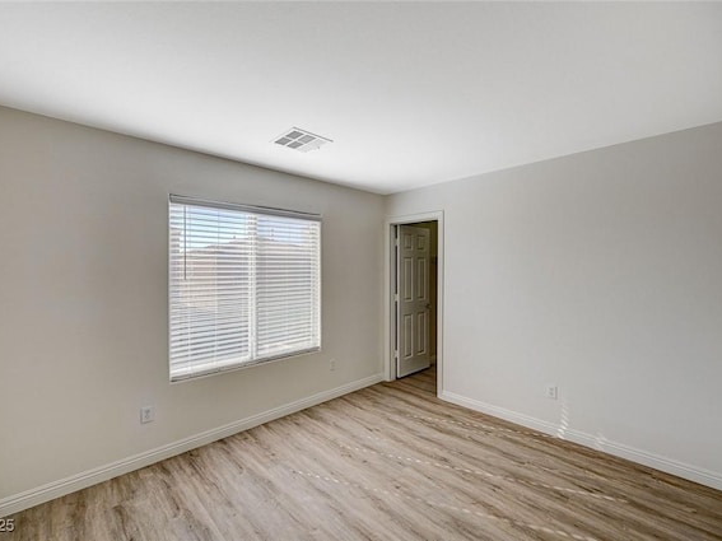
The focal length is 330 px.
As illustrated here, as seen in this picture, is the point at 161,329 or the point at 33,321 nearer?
the point at 33,321

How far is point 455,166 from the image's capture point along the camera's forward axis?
3.27m

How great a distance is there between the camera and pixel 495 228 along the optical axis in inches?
135

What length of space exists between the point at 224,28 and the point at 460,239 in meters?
2.94

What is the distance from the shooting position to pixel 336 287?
12.7ft

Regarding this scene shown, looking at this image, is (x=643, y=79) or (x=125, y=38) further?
(x=643, y=79)

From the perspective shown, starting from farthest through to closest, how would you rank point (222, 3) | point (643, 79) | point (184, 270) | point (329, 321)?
point (329, 321) > point (184, 270) > point (643, 79) > point (222, 3)

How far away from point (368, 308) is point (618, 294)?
99.0 inches

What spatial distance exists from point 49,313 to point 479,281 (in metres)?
3.57

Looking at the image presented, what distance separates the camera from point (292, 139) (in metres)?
2.52

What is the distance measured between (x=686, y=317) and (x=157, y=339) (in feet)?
12.7

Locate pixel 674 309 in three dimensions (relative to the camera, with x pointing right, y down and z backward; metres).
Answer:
(2.25, 0.29, -2.48)

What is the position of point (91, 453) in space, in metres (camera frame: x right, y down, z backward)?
(-1.85, 1.26, -2.22)

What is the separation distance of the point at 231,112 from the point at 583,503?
3.34m

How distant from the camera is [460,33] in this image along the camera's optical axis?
4.67 ft

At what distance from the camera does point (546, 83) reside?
1819 mm

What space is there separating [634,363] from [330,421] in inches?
102

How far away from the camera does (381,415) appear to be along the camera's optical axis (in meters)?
3.40

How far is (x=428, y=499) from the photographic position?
217cm

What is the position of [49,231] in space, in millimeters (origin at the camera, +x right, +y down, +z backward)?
(-2003, -252, -2067)

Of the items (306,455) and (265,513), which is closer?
(265,513)

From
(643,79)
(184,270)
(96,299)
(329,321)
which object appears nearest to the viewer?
(643,79)

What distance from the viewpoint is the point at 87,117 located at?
6.92ft
